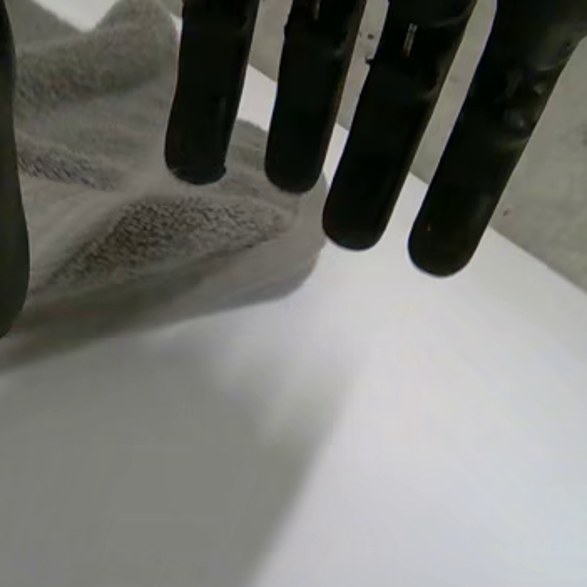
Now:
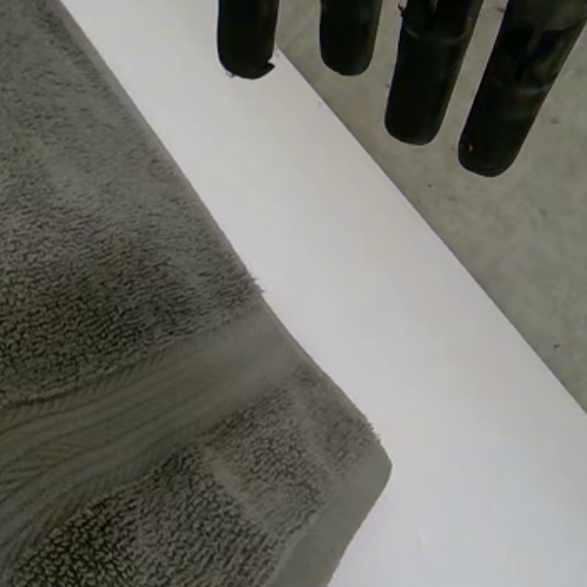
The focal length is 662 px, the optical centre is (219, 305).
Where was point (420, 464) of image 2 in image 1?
[406, 348]
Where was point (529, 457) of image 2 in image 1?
[513, 320]
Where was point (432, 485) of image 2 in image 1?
[425, 366]
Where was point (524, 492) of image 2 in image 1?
[520, 353]
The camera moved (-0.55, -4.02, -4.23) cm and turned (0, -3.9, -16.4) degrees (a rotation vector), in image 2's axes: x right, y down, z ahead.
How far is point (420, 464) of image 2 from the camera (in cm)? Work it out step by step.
Same point in image 1: (406, 348)
Lens distortion: small
Corrected for the turn = (406, 348) rotated by (0, 3.9, 16.4) degrees = (435, 408)
Shift in y = 408 − 464 = -56 px
Pixels from centre = 408 − 305 = 103 px
Depth = (focal length × move down − pixels from centre × move ahead) / shift = (662 × (-4.02) − 103 × (-4.23)) / (-56) = (-2661.24 − (-435.69)) / (-56) = -2225.55 / (-56) = 39.7 cm
